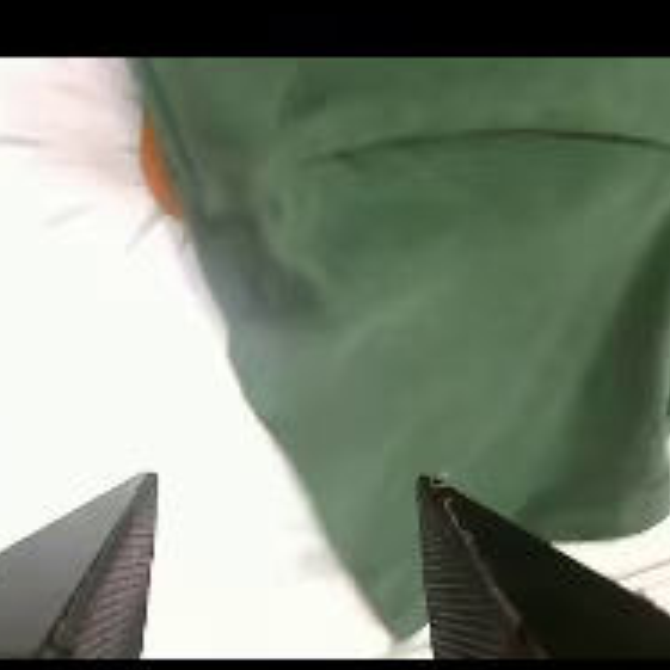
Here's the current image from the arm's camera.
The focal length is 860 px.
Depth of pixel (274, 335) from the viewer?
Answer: Around 20.2 cm.
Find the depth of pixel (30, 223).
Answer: It's 15.3 cm away.
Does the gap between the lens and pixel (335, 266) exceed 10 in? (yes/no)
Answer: No
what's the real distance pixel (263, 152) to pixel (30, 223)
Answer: It's about 4.6 cm.
